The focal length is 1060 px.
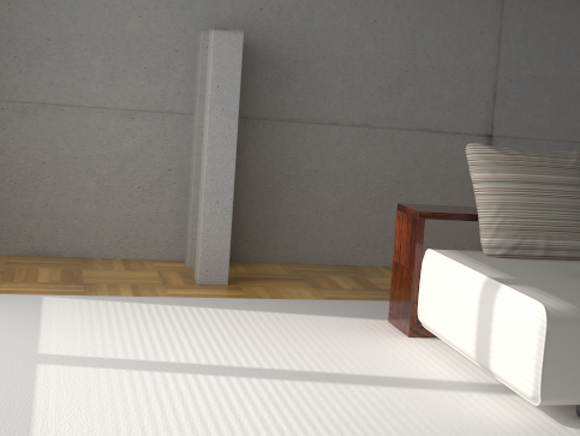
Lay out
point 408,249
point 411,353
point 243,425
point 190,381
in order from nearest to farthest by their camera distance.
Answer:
point 243,425 → point 190,381 → point 411,353 → point 408,249

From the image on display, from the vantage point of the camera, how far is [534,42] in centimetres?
841

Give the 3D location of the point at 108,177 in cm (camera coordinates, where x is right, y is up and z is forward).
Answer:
(-130, 30, 788)

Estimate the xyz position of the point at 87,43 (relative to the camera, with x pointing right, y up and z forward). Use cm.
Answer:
(-142, 123, 772)

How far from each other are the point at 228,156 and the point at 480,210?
1979 mm

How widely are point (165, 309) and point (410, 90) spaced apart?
297cm

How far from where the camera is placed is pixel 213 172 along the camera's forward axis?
23.2 feet

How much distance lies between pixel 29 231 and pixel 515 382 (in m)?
4.34

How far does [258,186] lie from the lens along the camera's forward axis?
26.6 ft

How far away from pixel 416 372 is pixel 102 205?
11.3ft

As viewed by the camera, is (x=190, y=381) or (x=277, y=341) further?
(x=277, y=341)

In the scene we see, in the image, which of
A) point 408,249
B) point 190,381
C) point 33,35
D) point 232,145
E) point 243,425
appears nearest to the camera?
point 243,425

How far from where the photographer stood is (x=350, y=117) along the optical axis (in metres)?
8.18

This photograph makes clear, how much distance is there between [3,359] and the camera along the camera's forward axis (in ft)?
16.5

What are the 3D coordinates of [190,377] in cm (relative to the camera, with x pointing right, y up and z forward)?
(-45, -72, 490)

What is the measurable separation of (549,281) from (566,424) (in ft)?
2.57

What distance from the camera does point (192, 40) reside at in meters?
7.86

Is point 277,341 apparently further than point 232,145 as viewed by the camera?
No

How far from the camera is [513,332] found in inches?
182

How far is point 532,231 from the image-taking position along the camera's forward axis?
567 centimetres

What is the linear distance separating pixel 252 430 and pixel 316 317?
217 cm

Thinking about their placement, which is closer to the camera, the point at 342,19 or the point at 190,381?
the point at 190,381

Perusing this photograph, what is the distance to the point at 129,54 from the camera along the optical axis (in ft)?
25.6
